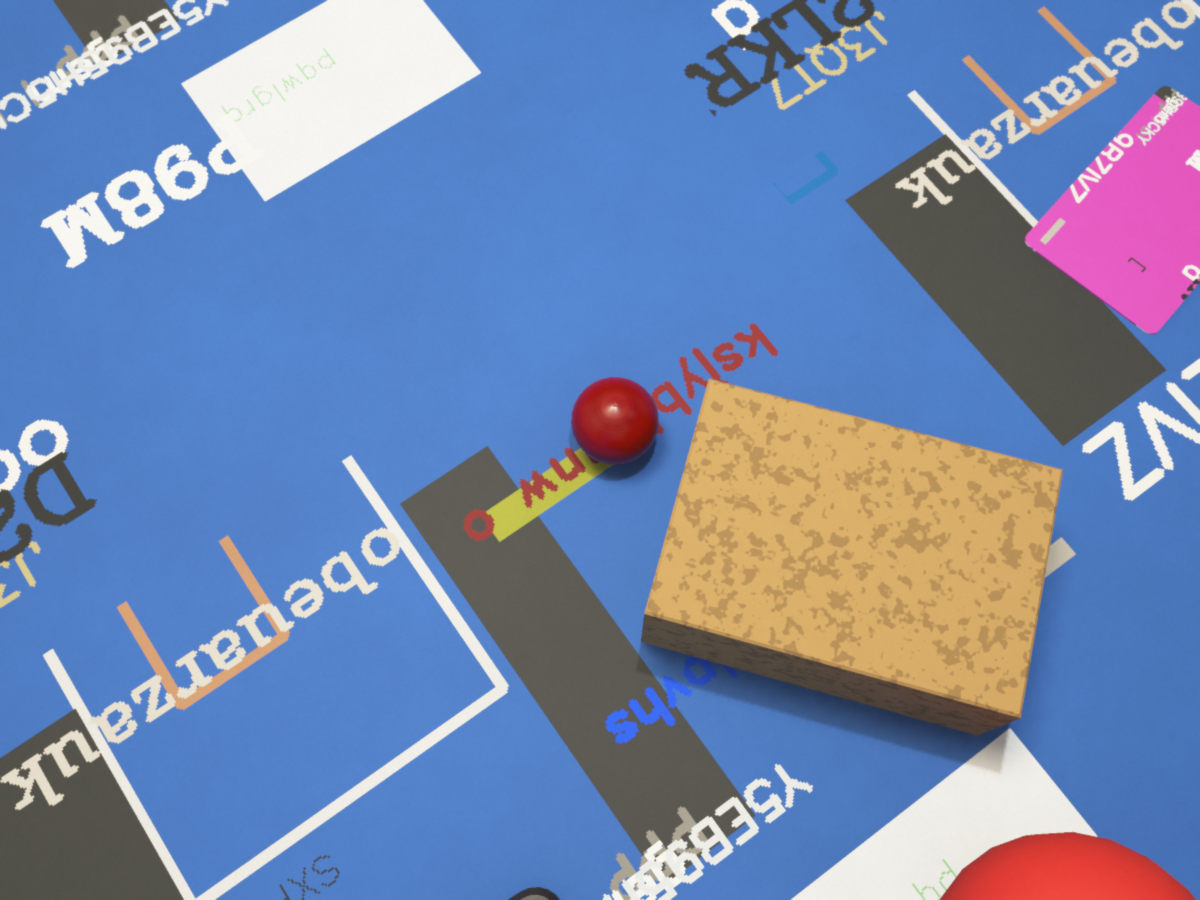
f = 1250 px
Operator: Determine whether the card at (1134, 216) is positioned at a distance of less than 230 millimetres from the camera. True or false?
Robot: False.
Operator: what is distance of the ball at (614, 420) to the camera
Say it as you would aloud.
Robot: Three hundred eighty-two millimetres.
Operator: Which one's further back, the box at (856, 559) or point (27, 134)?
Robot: Point (27, 134).
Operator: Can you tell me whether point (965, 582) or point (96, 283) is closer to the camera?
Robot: Point (965, 582).
